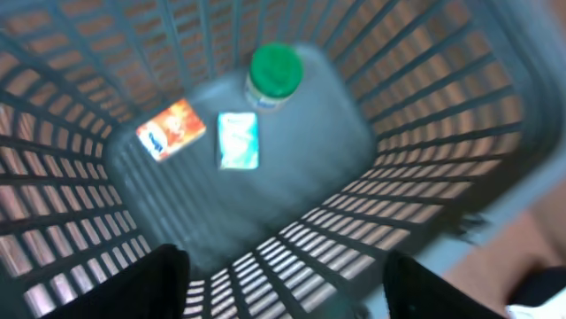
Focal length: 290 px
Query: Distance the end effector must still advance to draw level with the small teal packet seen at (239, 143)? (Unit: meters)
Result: 0.285
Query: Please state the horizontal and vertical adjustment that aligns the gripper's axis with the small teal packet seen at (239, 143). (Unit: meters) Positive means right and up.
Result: [-0.060, -0.077]
